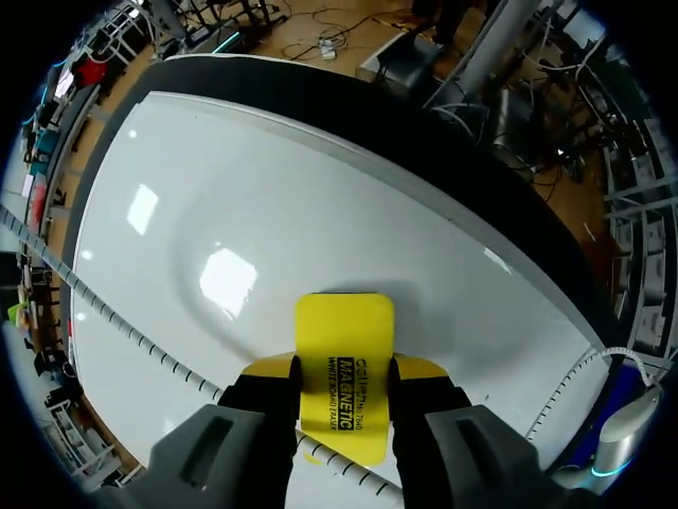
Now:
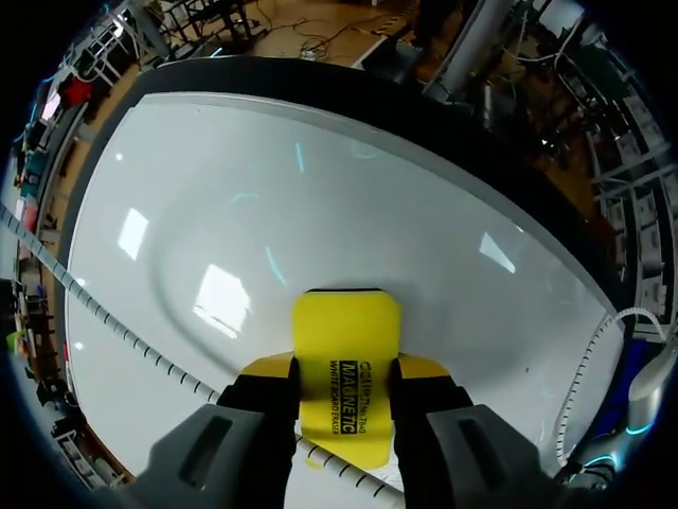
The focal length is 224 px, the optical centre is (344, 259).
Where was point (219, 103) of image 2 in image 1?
[225, 113]
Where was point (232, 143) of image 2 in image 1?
[235, 161]
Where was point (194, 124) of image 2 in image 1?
[199, 134]
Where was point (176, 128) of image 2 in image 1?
[182, 136]
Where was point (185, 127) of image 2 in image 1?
[191, 136]
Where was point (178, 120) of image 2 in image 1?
[185, 127]
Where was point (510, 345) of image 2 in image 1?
[482, 375]
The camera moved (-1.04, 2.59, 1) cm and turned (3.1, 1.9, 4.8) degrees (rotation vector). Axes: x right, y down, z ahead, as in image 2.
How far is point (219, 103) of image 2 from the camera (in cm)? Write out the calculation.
In image 1: (225, 113)
Lens distortion: too large to triangulate
Estimated depth ≈ 13.5 cm
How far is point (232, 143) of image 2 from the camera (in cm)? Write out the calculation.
In image 1: (235, 161)
Lens distortion: too large to triangulate
Estimated depth ≈ 13.1 cm
